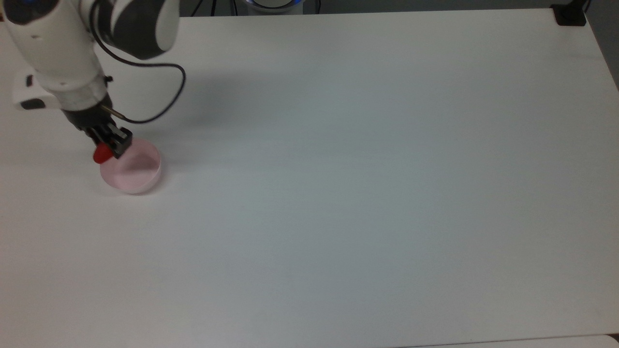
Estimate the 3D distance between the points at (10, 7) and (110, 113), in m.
0.229
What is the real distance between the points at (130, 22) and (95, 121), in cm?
20.0
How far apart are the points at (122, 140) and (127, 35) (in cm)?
21.1
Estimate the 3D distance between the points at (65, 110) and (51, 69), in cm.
10.9
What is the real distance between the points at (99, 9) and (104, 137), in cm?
24.7
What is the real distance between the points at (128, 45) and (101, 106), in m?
0.141
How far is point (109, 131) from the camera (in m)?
0.727
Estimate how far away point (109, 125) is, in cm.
72.7
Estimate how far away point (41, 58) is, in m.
0.550
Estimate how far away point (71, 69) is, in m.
0.583
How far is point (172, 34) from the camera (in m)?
0.619
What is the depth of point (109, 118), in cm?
71.5
